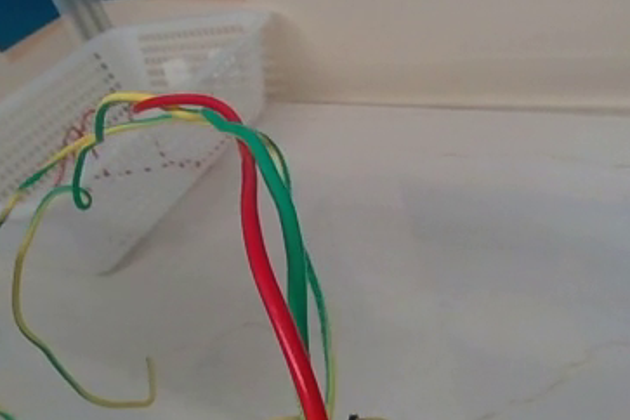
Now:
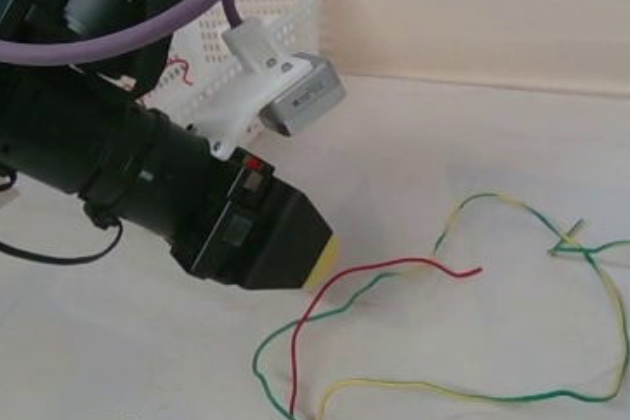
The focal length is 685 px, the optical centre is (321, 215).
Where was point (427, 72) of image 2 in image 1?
[372, 96]
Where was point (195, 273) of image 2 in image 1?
moved
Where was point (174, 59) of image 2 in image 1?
[118, 100]
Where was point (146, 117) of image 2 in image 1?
moved
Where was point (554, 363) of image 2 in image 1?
[502, 380]
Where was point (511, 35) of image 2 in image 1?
[448, 57]
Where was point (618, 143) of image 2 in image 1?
[556, 156]
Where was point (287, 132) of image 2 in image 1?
moved
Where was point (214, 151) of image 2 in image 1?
moved
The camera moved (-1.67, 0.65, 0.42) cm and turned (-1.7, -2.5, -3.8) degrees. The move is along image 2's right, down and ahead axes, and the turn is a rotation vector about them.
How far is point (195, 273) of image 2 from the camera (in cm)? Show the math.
Same point in image 1: it moved, so can't triangulate
Depth ≈ 33.9 cm
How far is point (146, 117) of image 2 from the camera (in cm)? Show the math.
Same point in image 1: it moved, so can't triangulate
Depth ≈ 32.1 cm
